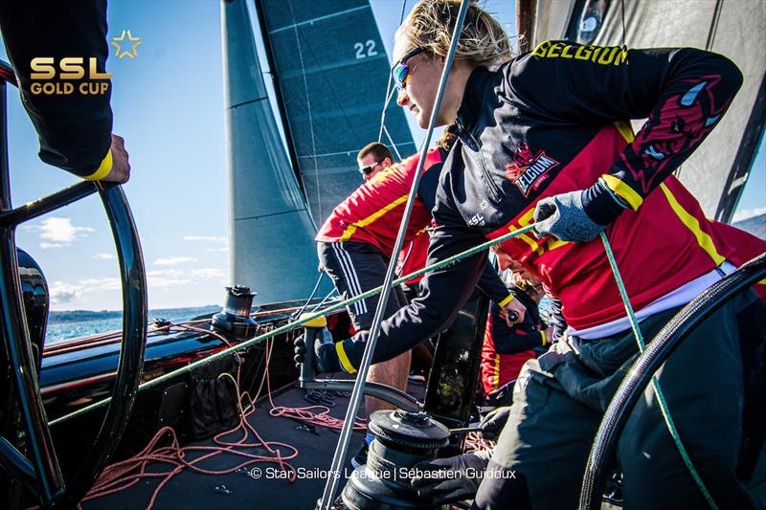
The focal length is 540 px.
For a 0.05 m opening, is the gray sailing glove at <450, 476> narrow enough?
Answer: No
